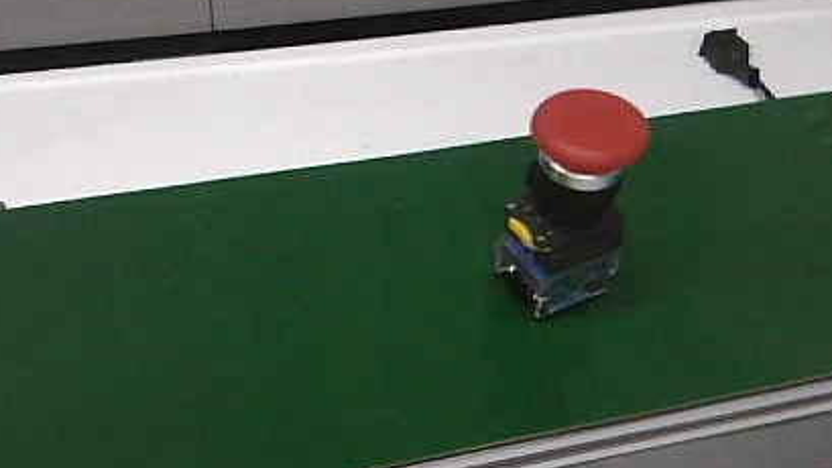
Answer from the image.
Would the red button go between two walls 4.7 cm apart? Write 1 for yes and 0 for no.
1

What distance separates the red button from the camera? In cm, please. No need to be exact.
31 cm.

